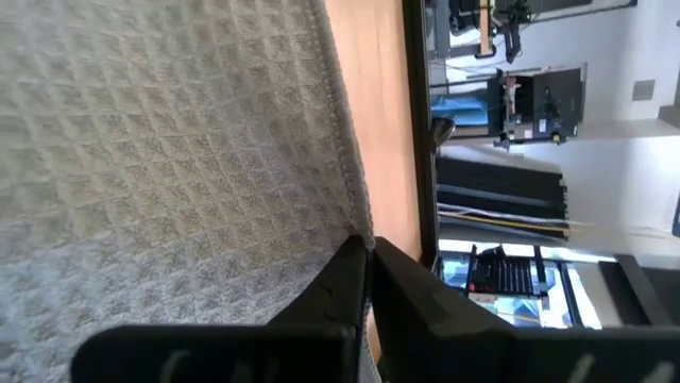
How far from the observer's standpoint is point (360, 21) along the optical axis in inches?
10.43

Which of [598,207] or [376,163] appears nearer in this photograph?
[376,163]

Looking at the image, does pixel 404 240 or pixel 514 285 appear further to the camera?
pixel 514 285

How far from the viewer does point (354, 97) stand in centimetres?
25.5

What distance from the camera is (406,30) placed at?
1.258ft

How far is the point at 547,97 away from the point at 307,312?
10.810 feet

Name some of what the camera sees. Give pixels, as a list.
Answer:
- light grey towel (159, 138)

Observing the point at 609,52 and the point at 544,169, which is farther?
the point at 544,169

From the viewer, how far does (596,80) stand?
10.464 ft

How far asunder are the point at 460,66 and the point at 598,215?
2.442 m

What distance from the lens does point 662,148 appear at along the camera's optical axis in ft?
11.231

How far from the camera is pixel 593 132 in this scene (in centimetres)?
365.2

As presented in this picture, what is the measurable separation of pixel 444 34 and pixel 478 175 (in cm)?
231.0

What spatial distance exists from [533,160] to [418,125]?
4.329 meters

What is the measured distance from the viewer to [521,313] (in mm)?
1922

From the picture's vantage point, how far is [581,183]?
3875 mm

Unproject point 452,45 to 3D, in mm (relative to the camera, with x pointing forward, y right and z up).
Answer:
(2961, 964, 1249)

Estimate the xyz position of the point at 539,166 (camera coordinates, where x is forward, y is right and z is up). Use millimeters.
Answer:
(4234, 2452, 298)
